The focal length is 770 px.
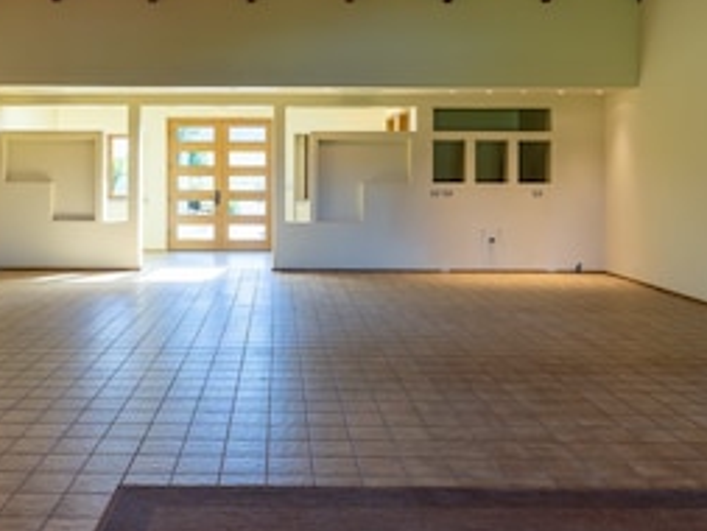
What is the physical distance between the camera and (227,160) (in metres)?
12.2

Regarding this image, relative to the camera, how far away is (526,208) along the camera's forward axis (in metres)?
10.4

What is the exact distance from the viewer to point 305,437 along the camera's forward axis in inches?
154

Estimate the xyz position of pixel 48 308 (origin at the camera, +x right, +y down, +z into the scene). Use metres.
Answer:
(-2.89, 0.39, 7.15)

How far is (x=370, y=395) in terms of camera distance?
469 cm

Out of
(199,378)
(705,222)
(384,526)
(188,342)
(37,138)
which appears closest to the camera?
(384,526)

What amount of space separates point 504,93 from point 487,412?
6259 mm

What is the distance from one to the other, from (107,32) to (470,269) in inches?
216

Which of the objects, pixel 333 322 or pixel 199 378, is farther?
pixel 333 322

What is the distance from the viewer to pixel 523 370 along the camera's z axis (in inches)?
210

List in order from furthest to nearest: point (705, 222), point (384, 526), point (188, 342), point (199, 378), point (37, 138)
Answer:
1. point (37, 138)
2. point (705, 222)
3. point (188, 342)
4. point (199, 378)
5. point (384, 526)

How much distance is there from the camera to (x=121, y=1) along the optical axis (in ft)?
27.7

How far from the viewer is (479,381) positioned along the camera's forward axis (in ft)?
16.6

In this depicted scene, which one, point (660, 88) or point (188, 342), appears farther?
point (660, 88)

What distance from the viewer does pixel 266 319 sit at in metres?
6.87

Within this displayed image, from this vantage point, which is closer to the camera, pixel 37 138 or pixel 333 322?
pixel 333 322

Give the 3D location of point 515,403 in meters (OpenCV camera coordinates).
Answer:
(0.87, 0.74, 4.58)

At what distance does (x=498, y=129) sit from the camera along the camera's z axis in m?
10.3

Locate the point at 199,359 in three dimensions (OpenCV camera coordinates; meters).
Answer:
(-1.08, 0.62, 5.36)

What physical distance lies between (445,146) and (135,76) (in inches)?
162

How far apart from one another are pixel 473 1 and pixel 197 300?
15.3ft

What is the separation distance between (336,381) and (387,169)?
18.5 ft

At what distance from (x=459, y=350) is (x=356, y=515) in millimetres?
2942
